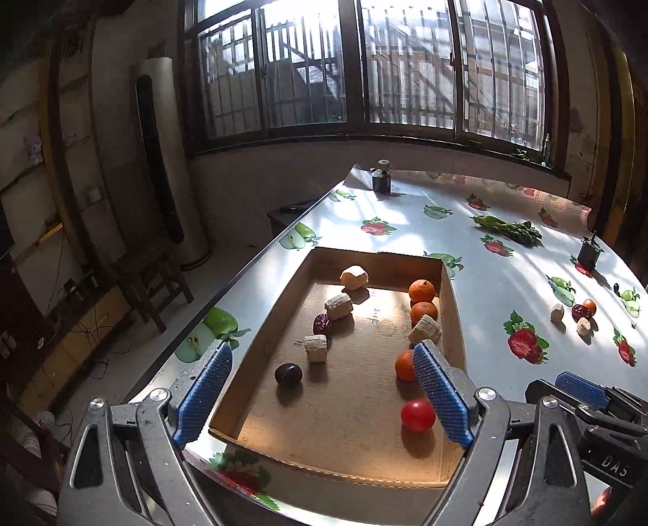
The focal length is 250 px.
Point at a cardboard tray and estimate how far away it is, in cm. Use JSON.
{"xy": [336, 426], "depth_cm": 19.5}
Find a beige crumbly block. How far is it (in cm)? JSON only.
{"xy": [340, 306], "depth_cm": 29.1}
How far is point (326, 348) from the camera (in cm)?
24.3
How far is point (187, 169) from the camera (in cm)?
160.0
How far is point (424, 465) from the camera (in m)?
0.15
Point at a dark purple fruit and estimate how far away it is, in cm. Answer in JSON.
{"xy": [288, 375], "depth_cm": 22.5}
